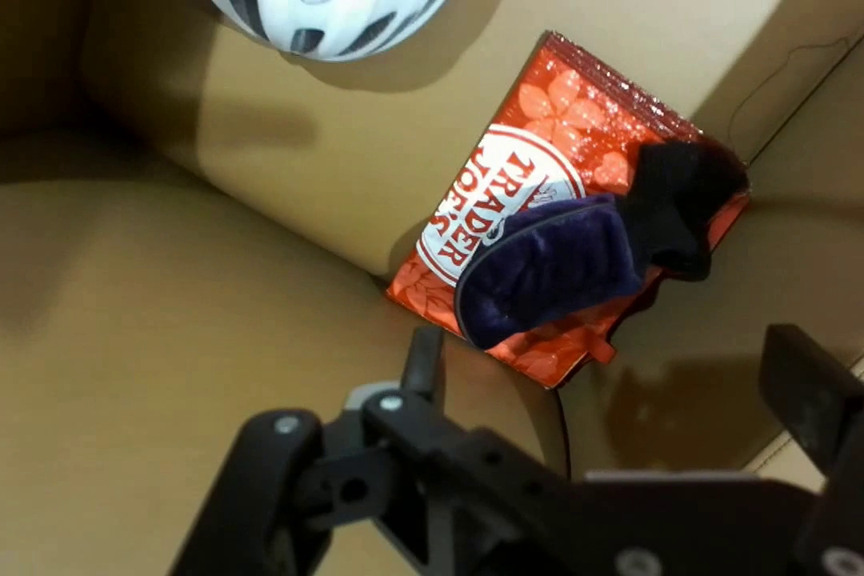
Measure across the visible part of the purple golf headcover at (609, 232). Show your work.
True span ≈ 23.8 cm
Endpoints: (458, 282), (737, 191)
Span in pixels = √((737 − 458)² + (282 − 191)²) = 293 px
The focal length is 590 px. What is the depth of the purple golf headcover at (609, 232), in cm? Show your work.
Depth = focal length × true span ÷ span in pixels = 590 × 23.8 ÷ 293 = 47.9 cm
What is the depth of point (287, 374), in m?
0.45
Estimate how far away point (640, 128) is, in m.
0.47
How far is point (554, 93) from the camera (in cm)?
45.8
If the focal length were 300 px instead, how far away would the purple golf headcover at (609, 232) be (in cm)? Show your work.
Depth = focal length × true span ÷ span in pixels = 300 × 23.8 ÷ 293 = 24.4 cm
